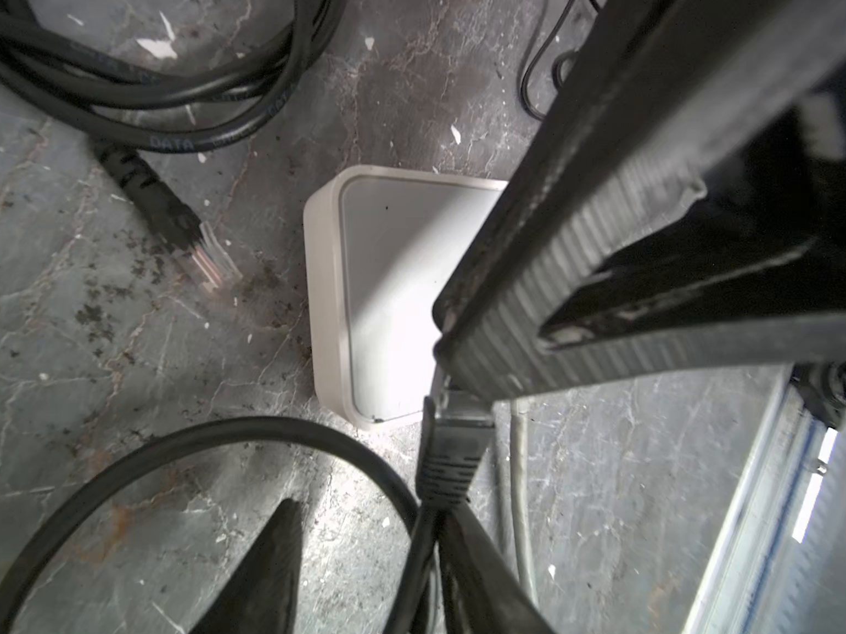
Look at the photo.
If a person described the gripped plug at (x=453, y=450) as being to the left of the loose plug at (x=180, y=228) here, did they get it right?
No
Is this statement true or false: the loose plug at (x=180, y=228) is not to the left of the gripped plug at (x=453, y=450)?
False
